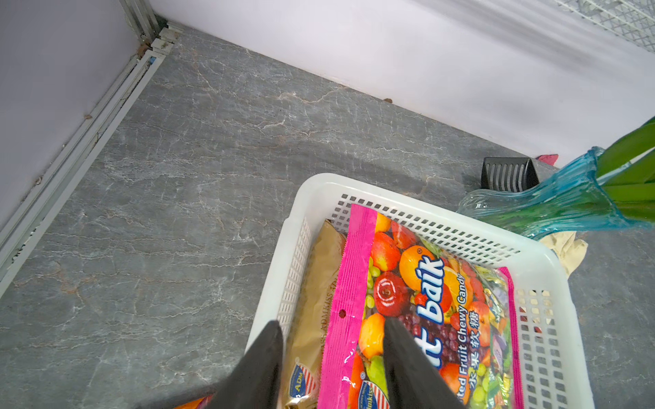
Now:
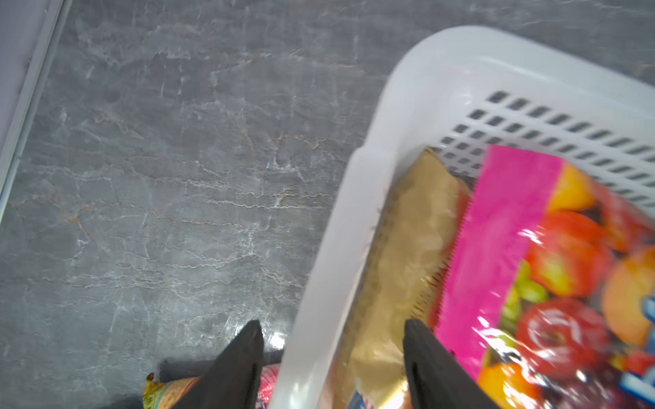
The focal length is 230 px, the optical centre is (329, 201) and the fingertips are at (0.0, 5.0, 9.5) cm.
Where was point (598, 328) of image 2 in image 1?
[401, 284]
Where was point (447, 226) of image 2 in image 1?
[337, 258]
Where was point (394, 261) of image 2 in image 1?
[313, 283]
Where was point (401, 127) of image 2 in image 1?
[305, 207]
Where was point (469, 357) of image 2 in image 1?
[355, 315]
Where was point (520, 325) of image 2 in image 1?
[374, 290]
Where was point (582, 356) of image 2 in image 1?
[399, 299]
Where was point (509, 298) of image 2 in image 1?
[367, 277]
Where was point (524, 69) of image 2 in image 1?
[348, 187]
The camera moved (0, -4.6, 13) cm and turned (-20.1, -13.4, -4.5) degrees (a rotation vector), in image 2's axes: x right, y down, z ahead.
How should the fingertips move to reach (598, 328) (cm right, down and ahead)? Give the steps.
In image 1: (401, 284)
Lens distortion: small
Without the rotation = (401, 284) rotated by (20.1, 13.4, 4.5) degrees = (455, 211)
Shift in x = 455 - 598 = -143 px
Pixels from centre = 455 - 329 = 126 px
Depth = (focal length × move right - pixels from centre × move ahead) / shift = (230 × 0 - 126 × 13) / (-143) = (0 - 1638) / (-143) = -1638 / (-143) = 11.5 cm
Right of the camera ≈ 13.5 cm
Down from the camera ≈ 6.0 cm
Offset = (right, down, depth) - fingertips = (13.5, 6.0, 11.5) - (0.0, 5.0, 9.5) = (13.5, 1.0, 2.0) cm
If I closed now, would that point be between the fingertips? no
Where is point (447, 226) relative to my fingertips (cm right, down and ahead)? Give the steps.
In image 1: (337, 258)
Lens distortion: small
Without the rotation = (337, 258) rotated by (20.1, 13.4, 4.5) degrees = (391, 179)
Shift in x = 391 - 447 = -56 px
Pixels from centre = 391 - 329 = 62 px
Depth = (focal length × move right - pixels from centre × move ahead) / shift = (230 × 0 - 62 × 13) / (-56) = (0 - 806) / (-56) = -806 / (-56) = 14.4 cm
Right of the camera = (x - centre x) × depth / focal length = (447 - 329) × 14.4 / 230 = 7.4 cm
Down from the camera = (y - centre y) × depth / focal length = (226 - 201) × 14.4 / 230 = 1.6 cm
Offset = (right, down, depth) - fingertips = (7.4, 1.6, 14.4) - (0.0, 5.0, 9.5) = (7.4, -3.4, 4.9) cm
If I closed now, would that point be between the fingertips? no
